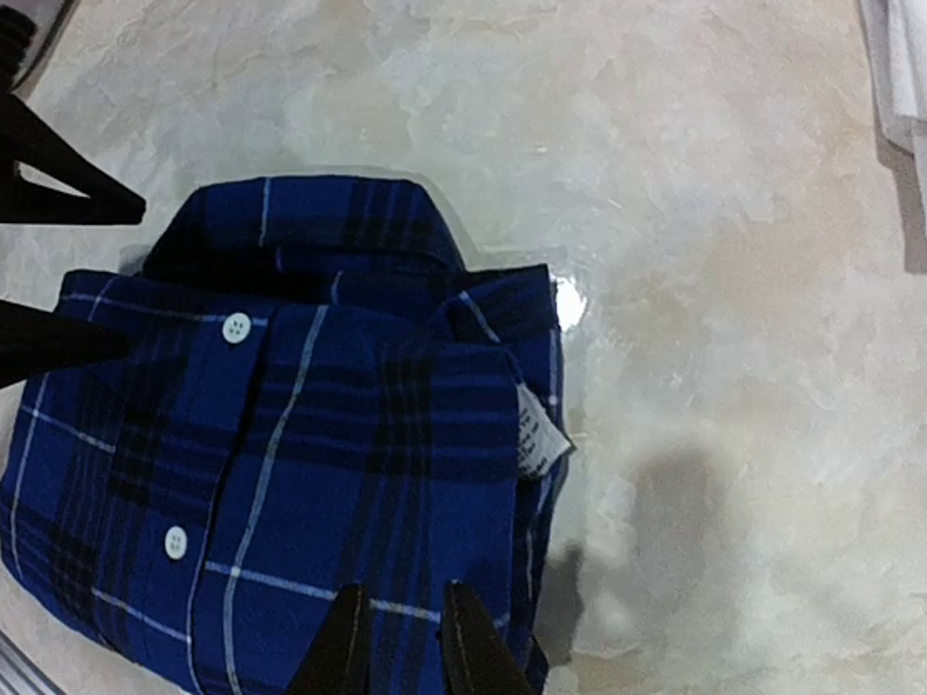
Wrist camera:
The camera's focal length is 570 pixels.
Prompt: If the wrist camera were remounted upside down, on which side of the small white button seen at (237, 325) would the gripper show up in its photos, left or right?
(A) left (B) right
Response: A

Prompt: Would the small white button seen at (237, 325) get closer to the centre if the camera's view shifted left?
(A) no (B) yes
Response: B

